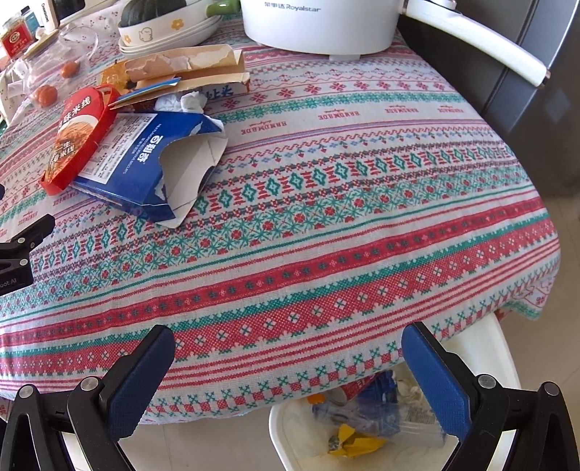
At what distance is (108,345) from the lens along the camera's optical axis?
0.146 metres

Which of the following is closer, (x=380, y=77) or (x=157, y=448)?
(x=380, y=77)

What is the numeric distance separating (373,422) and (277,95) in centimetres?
44.8

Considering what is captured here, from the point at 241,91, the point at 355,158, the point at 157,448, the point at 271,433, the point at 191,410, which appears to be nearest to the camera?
the point at 191,410

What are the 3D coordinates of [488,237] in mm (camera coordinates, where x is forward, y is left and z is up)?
(175, -158, 5)

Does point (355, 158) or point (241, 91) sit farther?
point (241, 91)

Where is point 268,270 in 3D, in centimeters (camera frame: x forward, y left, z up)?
(16.9, 1.4, -1.7)

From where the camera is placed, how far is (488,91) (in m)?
0.313

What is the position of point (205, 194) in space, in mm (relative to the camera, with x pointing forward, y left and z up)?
(194, 64, 38)

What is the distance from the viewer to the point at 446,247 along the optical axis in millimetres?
173

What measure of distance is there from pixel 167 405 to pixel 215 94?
10.85 inches

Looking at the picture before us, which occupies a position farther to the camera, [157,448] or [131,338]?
[157,448]

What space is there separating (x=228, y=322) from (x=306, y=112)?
7.61 inches

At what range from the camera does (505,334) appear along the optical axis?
1.381 feet

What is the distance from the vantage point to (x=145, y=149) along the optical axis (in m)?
0.182

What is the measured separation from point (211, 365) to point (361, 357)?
3.47 inches

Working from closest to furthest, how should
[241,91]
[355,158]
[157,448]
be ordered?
[355,158] < [241,91] < [157,448]

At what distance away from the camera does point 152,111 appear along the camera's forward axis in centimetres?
20.3

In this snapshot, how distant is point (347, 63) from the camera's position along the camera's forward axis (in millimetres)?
278

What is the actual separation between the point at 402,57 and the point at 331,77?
0.139m

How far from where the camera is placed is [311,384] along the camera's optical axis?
14.2cm

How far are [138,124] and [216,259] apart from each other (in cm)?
14.7

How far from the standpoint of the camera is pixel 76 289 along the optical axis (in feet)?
0.542
